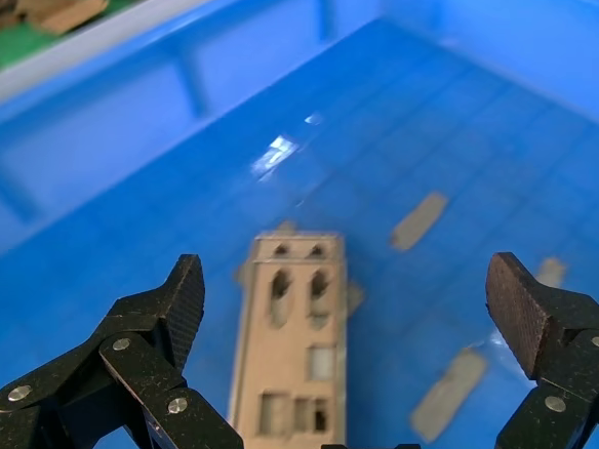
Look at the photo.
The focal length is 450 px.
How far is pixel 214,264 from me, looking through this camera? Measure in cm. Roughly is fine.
That's 26 centimetres.
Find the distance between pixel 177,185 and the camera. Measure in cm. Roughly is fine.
It's roughly 31 centimetres from the lens.
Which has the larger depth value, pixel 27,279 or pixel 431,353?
Pixel 27,279 is farther.
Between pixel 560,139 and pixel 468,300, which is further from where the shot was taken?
Pixel 560,139.
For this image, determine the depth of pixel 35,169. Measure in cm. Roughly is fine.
Approximately 27 centimetres.
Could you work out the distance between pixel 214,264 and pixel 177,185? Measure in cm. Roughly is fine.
Looks like 7 centimetres.
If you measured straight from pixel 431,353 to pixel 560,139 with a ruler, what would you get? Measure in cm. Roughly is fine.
Approximately 19 centimetres.
